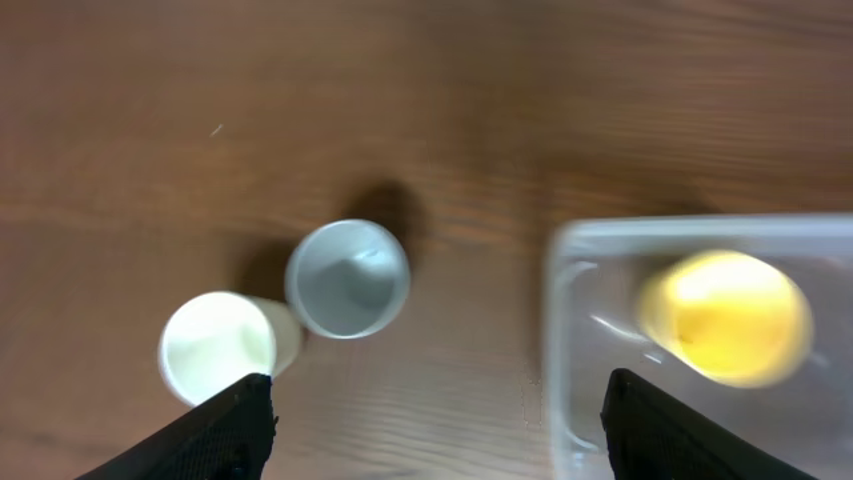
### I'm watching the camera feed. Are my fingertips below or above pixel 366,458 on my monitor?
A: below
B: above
B

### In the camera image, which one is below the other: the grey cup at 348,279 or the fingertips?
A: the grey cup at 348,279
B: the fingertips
B

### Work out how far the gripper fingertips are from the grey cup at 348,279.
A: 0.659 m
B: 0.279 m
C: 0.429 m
B

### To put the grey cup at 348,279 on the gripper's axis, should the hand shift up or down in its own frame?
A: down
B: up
A

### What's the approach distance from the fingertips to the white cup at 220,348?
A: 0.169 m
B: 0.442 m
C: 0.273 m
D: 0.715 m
A

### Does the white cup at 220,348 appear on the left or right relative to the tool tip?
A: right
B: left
B

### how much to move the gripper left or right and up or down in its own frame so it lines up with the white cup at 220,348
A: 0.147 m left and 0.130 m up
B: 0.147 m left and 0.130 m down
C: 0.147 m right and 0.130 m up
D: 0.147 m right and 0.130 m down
B

